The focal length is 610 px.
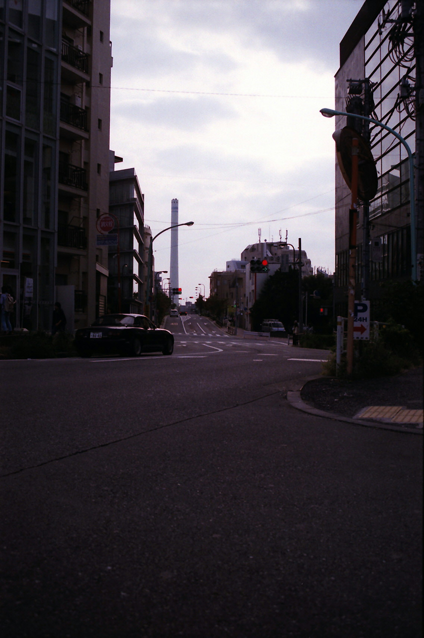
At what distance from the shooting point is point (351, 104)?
20000mm

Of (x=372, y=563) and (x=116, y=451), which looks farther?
(x=116, y=451)

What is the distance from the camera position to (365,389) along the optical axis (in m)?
9.42

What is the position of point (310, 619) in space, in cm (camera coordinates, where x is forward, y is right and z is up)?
(245, 40, -120)

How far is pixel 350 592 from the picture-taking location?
2.71m

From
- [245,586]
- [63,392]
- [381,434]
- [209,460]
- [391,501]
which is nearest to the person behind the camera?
[245,586]

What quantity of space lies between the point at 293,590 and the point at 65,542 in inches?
51.9

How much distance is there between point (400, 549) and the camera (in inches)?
126

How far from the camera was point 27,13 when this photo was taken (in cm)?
2733

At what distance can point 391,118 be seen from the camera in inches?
1742

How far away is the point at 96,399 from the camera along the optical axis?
8.54 meters

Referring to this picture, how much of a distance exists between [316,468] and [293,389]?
17.3 feet

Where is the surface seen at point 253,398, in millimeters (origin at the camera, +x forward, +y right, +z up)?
(8969, 602, -1168)

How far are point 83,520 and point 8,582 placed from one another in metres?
0.85

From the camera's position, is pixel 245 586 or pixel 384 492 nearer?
pixel 245 586

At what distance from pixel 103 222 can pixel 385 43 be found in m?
28.3

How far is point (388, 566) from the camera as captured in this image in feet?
9.76

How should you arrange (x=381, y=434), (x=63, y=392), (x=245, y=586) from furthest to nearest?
(x=63, y=392), (x=381, y=434), (x=245, y=586)

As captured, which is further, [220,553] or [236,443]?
[236,443]

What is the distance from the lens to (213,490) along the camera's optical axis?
170 inches

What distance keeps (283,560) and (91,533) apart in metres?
1.11

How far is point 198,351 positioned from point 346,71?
44.0 m

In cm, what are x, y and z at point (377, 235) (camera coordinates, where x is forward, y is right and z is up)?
(4666, 1261, 633)
